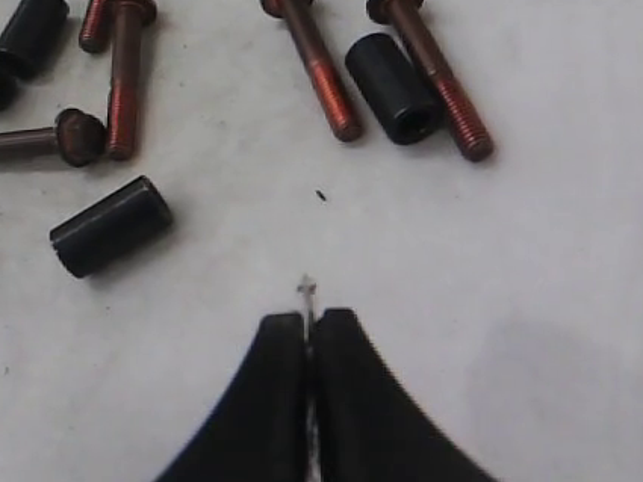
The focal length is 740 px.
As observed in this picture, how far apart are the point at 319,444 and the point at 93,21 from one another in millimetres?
216

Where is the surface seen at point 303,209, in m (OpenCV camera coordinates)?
(-0.005, -0.009, 0.220)

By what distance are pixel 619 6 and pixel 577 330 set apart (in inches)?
4.04

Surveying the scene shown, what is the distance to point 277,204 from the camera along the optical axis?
0.731 feet

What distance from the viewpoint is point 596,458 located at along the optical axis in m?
0.170

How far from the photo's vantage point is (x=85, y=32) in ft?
0.884

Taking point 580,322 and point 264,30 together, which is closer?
point 580,322

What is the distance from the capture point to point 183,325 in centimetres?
21.3

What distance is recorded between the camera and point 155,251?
227mm

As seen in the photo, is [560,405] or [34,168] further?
[34,168]

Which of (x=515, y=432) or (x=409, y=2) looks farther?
(x=409, y=2)

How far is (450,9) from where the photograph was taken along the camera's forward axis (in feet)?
0.784

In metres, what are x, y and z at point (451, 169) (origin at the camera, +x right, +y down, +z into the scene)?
(0.037, -0.020, 0.212)

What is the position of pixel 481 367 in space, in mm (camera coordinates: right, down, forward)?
(39, 30, 185)

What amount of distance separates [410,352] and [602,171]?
0.231 feet

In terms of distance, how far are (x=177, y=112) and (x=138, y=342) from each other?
0.081 m

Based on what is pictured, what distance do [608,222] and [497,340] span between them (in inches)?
1.66

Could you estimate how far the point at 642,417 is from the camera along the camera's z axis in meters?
0.171

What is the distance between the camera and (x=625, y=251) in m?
0.188

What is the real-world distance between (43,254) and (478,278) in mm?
136

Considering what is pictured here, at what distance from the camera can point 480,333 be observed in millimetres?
189
